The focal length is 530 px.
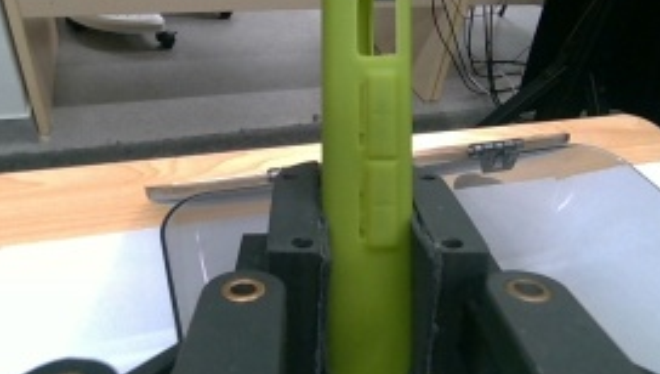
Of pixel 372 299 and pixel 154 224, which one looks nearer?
pixel 372 299

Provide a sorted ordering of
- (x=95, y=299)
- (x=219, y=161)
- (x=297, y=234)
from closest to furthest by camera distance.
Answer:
(x=297, y=234) → (x=95, y=299) → (x=219, y=161)

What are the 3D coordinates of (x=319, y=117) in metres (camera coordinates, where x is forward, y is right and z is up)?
(1.602, -0.037, 0.211)

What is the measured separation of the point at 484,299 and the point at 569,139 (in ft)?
0.802

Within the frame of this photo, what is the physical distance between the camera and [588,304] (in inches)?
12.27

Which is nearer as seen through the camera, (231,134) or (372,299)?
(372,299)

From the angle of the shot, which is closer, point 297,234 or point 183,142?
point 297,234

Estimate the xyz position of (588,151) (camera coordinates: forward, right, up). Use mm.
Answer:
(282, 135, 19)

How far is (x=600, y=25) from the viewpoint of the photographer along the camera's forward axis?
1.265m

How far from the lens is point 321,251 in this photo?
0.080 meters

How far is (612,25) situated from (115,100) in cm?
136.2

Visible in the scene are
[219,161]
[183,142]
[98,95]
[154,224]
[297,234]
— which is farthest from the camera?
[98,95]

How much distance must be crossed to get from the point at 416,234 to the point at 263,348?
0.035 metres

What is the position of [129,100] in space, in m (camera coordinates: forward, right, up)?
(1.569, -0.613, 0.263)

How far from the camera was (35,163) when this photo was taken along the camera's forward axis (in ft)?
4.286

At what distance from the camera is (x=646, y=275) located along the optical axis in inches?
10.63

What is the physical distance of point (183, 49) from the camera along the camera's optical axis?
184.3cm

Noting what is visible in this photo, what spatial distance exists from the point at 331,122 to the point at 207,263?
5.32 inches

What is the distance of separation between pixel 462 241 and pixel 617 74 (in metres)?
1.538

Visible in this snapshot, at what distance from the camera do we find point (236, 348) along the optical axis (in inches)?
2.42

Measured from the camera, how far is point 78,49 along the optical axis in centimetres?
177.0

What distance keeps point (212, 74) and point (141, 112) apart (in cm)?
31.2

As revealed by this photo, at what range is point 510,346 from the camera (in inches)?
2.56
